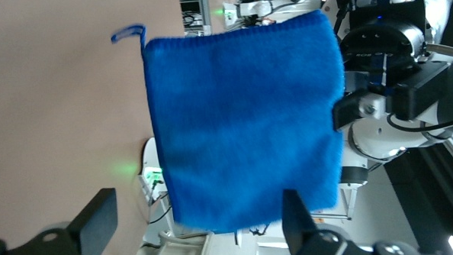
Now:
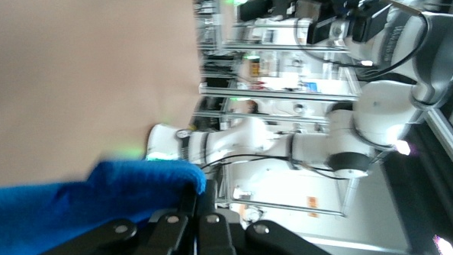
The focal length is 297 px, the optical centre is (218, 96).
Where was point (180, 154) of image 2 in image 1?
hidden
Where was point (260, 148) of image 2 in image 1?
hidden
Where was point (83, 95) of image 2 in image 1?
[73, 112]
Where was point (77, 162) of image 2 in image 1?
[70, 180]
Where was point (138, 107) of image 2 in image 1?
[131, 121]
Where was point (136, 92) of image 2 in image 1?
[128, 107]
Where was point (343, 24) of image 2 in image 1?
moved
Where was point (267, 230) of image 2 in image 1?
on the gripper
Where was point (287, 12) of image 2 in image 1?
moved
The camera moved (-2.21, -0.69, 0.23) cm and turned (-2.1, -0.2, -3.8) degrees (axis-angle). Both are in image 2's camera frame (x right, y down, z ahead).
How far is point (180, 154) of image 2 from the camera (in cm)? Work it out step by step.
Match in image 1: hidden, so can't triangulate
Depth ≈ 102.2 cm
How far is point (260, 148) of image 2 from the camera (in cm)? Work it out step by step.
Match in image 1: hidden, so can't triangulate
Depth ≈ 99.3 cm
